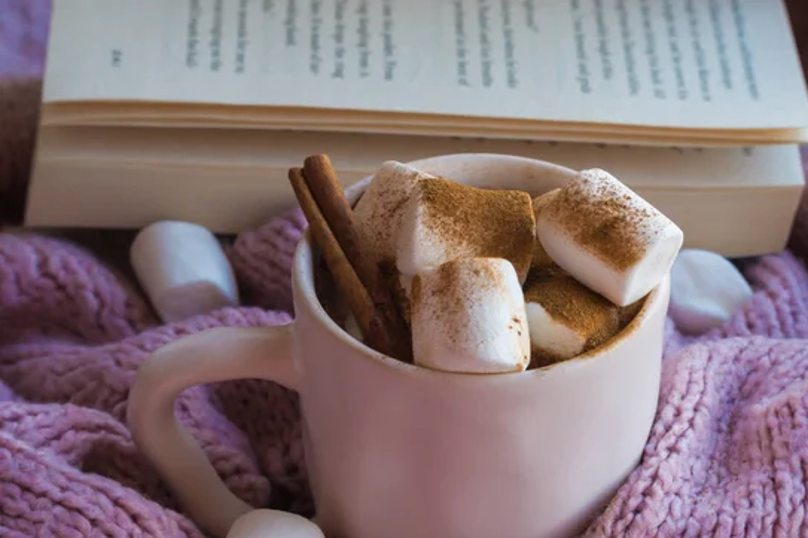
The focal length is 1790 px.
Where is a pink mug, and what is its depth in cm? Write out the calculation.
Location: (427, 436)
Endpoints: (128, 409), (637, 458)
Apparent span = sqrt((637 - 128)**2 + (458 - 409)**2) = 511 px
Physical span ~ 11.9 cm
Depth = focal length * physical span / apparent span = 1790 * 11.9 / 511 = 41.7 cm
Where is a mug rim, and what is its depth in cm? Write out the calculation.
Location: (396, 364)
Endpoints: (292, 290), (655, 317)
Apparent span = sqrt((655 - 292)**2 + (317 - 290)**2) = 364 px
Physical span ~ 8.2 cm
Depth = focal length * physical span / apparent span = 1790 * 8.2 / 364 = 40.3 cm
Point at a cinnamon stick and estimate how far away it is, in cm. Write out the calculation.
Location: (353, 250)
Endpoints: (310, 156), (409, 358)
Apparent span = sqrt((409 - 310)**2 + (358 - 156)**2) = 225 px
Physical span ~ 5.3 cm
Depth = focal length * physical span / apparent span = 1790 * 5.3 / 225 = 42.2 cm
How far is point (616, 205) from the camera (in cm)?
40.7
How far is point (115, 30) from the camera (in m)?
0.536
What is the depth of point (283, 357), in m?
0.423
